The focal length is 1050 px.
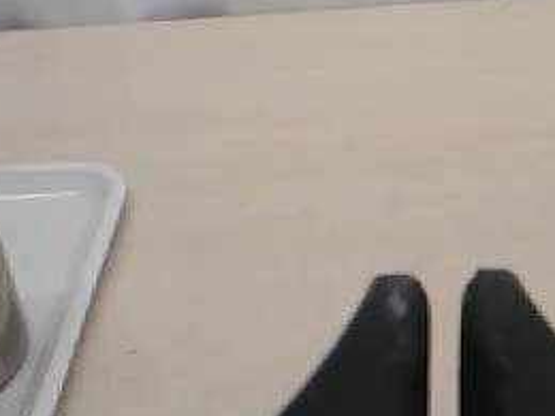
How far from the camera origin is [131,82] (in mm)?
582

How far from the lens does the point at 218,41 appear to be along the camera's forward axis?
2.007 feet

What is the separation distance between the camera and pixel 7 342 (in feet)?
1.289

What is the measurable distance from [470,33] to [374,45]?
0.056 m

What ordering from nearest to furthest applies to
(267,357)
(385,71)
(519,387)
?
(519,387) → (267,357) → (385,71)

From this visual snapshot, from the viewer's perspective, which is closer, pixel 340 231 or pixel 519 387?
pixel 519 387

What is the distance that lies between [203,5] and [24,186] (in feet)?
0.602

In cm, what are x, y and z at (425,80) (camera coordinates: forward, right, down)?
(55.2, 7.8, -6.8)

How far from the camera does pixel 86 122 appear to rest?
0.551m

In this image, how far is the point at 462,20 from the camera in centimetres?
60.5

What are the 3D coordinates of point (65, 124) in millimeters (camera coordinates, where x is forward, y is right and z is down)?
(551, -107, -43)

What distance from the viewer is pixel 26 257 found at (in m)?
0.459

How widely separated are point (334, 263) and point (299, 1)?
232 millimetres

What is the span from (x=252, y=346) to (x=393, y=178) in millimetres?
118

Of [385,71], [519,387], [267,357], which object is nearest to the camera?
[519,387]

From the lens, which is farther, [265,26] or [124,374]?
[265,26]

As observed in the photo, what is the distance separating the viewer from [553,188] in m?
0.462

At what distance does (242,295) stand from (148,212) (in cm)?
7.6

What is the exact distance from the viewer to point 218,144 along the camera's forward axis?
0.520 m

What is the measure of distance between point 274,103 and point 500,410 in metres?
0.468

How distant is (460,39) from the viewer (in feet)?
1.921

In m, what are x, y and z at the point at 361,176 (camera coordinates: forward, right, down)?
(0.485, 0.039, -0.015)

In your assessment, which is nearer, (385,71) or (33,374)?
(33,374)
